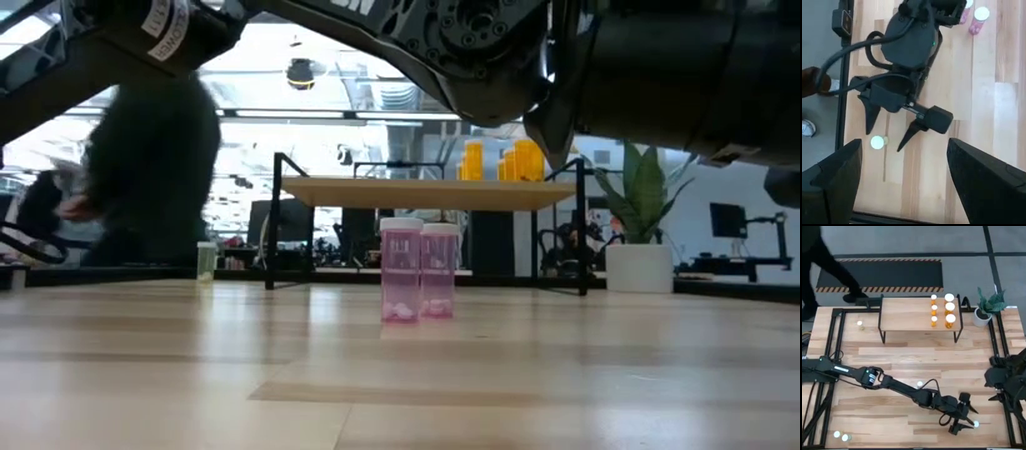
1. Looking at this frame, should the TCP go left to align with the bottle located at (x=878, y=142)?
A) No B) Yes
B)
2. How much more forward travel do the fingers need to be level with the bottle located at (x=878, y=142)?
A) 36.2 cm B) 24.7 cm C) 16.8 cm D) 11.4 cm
B)
